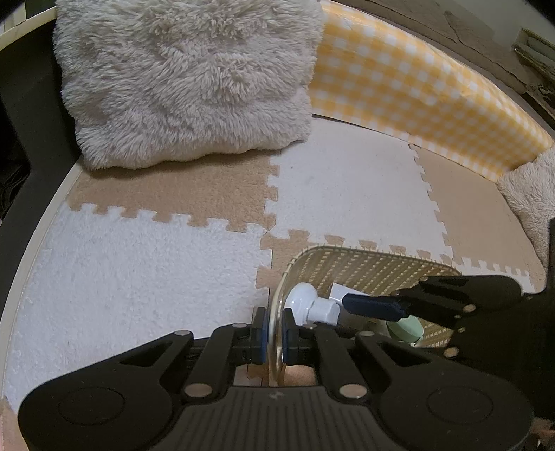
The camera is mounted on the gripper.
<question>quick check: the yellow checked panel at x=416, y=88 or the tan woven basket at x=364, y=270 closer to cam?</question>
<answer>the tan woven basket</answer>
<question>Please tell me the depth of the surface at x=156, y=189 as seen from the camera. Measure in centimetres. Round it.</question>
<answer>32cm</answer>
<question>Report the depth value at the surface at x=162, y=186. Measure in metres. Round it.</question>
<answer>0.33m</answer>
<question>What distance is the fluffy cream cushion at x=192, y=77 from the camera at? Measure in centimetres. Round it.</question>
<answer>25cm</answer>
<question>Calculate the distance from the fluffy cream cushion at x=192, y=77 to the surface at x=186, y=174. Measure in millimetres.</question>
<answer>138mm</answer>
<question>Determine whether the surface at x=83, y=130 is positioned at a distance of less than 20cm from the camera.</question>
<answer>no</answer>
